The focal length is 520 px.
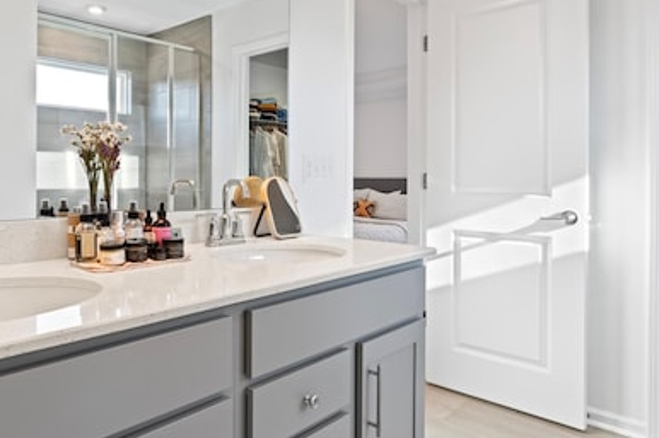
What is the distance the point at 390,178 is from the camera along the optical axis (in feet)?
19.8

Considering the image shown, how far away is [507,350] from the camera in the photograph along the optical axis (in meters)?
2.66

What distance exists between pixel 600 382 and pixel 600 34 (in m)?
1.54

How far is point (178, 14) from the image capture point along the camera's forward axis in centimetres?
159

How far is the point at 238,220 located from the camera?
1.72m

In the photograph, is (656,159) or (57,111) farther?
(656,159)

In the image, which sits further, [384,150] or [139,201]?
[384,150]

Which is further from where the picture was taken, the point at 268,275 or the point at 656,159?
the point at 656,159

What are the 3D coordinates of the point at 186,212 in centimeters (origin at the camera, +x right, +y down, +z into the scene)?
(-47, -2, 166)

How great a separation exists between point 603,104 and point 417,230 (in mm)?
1035

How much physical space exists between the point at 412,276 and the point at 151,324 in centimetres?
90

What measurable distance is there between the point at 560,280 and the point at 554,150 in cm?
57

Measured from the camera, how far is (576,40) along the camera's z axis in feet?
7.83

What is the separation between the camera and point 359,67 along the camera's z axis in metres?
5.77

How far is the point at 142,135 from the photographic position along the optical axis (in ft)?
4.83

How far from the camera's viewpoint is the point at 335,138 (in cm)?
219

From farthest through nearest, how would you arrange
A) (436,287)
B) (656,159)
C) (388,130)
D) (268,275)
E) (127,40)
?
(388,130) > (436,287) > (656,159) > (127,40) > (268,275)

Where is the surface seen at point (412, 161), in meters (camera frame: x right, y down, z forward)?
(0.44, -0.33, 2.96)

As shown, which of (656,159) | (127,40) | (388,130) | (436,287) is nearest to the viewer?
(127,40)

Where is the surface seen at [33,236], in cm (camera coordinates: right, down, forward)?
(-75, 5, 121)

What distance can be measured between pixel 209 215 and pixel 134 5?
2.32ft

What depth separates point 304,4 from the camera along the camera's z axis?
200cm

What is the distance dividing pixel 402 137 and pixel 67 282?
5105mm
